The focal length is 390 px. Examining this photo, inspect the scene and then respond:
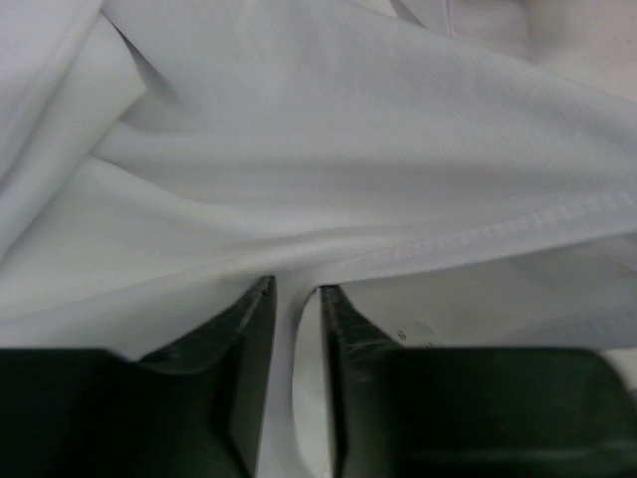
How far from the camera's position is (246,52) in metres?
0.143

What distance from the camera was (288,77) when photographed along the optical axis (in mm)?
144

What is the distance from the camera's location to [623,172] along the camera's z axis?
0.131 m

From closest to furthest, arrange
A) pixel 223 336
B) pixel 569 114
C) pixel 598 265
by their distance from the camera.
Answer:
pixel 223 336, pixel 569 114, pixel 598 265

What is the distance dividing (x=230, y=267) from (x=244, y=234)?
1.3 cm

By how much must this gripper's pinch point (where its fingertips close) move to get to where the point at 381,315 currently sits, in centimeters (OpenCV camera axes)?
(3.4, 1.3, 0.9)

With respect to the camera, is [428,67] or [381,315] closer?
[428,67]

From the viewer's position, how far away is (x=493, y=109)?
0.133 metres

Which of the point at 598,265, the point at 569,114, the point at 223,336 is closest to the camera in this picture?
the point at 223,336

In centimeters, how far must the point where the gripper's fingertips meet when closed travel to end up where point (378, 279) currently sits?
3.2

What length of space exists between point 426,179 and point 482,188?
0.021 metres

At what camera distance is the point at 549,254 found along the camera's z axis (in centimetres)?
15.6

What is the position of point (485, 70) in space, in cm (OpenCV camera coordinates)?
(5.8, -5.7, 12.9)

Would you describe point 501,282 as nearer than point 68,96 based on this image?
No

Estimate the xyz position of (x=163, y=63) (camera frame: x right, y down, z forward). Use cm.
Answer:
(-5.5, -6.7, 14.5)

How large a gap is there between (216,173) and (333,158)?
0.144 ft

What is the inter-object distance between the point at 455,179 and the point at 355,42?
60 mm

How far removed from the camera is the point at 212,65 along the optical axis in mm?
145

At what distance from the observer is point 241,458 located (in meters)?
0.079

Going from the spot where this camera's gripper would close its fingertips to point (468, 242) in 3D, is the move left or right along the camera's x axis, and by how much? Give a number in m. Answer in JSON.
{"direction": "right", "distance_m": 0.063}

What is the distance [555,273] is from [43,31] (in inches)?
8.38

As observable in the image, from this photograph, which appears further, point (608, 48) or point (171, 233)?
point (608, 48)

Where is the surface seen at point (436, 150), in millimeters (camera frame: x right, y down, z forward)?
(43, -32, 135)

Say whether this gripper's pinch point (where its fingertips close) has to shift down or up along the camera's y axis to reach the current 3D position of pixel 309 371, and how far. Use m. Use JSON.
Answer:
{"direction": "down", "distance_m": 0.035}

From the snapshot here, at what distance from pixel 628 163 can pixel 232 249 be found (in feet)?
0.460

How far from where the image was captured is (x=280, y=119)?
0.481ft

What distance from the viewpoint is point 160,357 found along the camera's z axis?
0.076 meters
